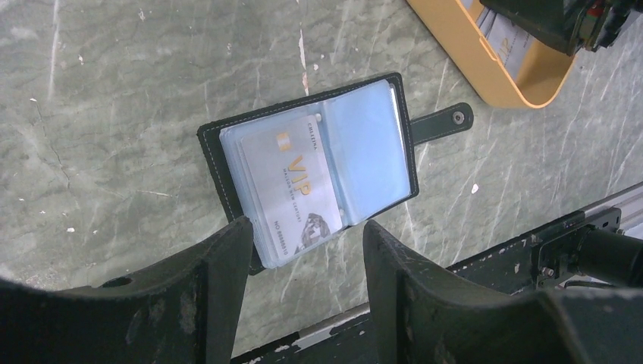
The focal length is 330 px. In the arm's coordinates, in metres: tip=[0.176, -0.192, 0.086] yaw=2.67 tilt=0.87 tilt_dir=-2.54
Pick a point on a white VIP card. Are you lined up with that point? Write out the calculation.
White VIP card: at (297, 182)
Where the gripper would land if lowered straight down: (260, 197)
Gap right in the image ~ 0.025 m
Gap up in the image ~ 0.007 m
Image right, in the arm's axes = (cos(yaw), sin(yaw)) = (cos(2.67), sin(2.67)) = (-0.891, 0.454)
Image up, in the arm's axes = (-sin(yaw), cos(yaw)) = (-0.454, -0.891)
Move = gap right * image right + gap up * image up = 0.025 * (-0.891, 0.454) + 0.007 * (-0.454, -0.891) = (-0.025, 0.005) m
New position = tip + move = (0.176, -0.192) + (-0.025, 0.005) = (0.151, -0.187) m
Distance to move = sqrt((-0.025)**2 + 0.005**2) = 0.025 m
Lined up (within 0.02 m)? 0.025 >= 0.02, so no
